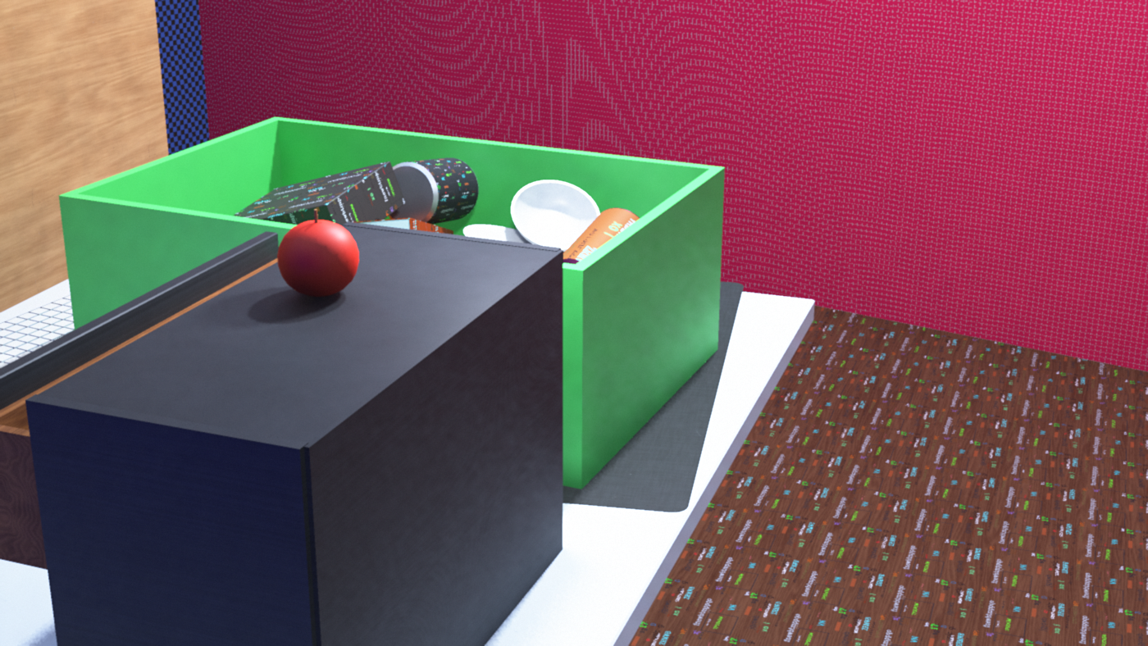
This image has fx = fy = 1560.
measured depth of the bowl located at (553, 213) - 1.77 m
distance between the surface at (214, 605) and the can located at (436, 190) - 0.83 m
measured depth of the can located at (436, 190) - 1.74 m
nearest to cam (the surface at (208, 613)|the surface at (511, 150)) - The surface at (208, 613)
